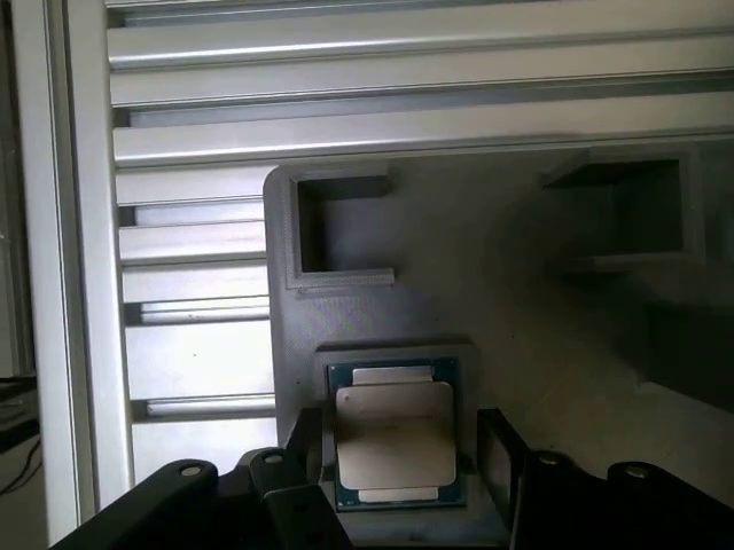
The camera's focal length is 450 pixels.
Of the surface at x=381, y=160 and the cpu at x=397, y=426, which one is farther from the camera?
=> cpu at x=397, y=426
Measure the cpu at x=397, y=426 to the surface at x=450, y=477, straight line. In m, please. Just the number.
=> 0.026
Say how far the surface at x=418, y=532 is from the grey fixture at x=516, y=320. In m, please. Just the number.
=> 0.090
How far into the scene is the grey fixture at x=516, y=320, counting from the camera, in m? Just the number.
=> 0.170
